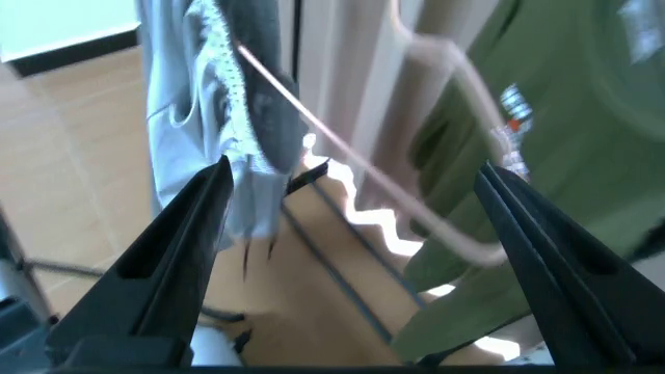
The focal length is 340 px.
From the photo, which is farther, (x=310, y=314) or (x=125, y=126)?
(x=125, y=126)

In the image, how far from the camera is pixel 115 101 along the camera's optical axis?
1.481 meters

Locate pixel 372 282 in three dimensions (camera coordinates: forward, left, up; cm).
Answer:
(106.3, -13.0, -29.6)

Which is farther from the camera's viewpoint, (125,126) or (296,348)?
(125,126)

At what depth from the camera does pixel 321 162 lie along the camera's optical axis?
1307 mm

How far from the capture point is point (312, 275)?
1060 mm

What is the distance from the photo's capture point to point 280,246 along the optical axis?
1.109 meters

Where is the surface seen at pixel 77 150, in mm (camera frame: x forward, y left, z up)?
(1319, 1004, 150)

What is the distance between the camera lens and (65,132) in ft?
4.483

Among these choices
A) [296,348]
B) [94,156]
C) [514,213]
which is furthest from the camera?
[94,156]

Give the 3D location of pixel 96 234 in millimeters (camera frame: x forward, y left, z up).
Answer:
(1125, 792, -156)

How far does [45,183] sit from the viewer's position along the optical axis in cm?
122.5

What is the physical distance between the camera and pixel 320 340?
3.145 ft

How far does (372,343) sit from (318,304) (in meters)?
0.189

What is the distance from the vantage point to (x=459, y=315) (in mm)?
480

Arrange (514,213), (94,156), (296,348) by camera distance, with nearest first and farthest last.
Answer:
(514,213) → (296,348) → (94,156)

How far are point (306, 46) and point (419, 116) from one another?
432 mm

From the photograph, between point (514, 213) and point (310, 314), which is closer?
point (514, 213)

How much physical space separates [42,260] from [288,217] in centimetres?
79.5

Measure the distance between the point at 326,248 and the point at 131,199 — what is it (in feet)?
2.390

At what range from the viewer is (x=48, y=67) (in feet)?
5.110

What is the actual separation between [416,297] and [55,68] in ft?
6.129

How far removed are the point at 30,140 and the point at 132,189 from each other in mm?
521
